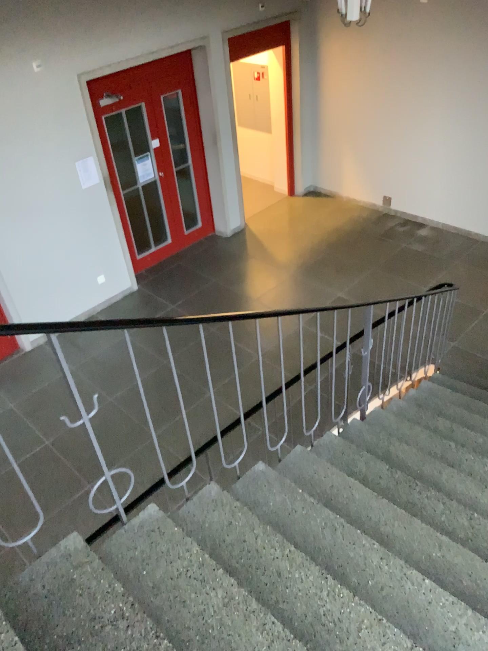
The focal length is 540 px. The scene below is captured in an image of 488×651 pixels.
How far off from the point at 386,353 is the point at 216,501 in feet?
5.71

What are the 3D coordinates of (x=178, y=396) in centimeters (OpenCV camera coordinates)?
(-25, 30, 206)

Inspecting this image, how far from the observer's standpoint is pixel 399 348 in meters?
3.72

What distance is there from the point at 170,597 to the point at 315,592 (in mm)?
516

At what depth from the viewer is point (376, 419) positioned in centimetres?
358

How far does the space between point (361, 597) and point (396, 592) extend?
0.45 feet

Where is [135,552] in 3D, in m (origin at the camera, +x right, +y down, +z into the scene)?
(-0.39, 0.83, 1.94)

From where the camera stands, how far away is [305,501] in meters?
2.40

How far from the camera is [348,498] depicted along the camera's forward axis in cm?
253

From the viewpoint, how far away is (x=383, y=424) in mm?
3512

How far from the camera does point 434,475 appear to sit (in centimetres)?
297

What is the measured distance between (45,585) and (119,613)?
0.87 ft

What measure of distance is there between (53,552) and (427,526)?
1627 mm

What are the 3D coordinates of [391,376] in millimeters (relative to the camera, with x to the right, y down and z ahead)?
(1027, 400, 3758)

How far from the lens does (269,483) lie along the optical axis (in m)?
2.48

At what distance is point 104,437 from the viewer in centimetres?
430

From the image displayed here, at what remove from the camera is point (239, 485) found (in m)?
2.48
